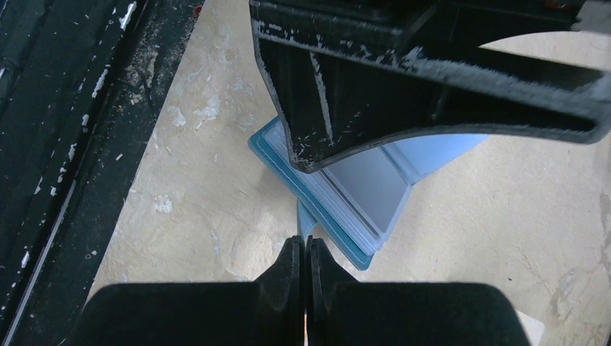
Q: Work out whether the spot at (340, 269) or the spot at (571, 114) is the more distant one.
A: It would be the spot at (340, 269).
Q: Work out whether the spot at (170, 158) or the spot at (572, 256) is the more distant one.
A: It would be the spot at (572, 256).
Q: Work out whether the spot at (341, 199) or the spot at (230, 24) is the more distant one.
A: It would be the spot at (230, 24).
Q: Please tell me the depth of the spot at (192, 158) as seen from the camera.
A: Its depth is about 20.6 cm.
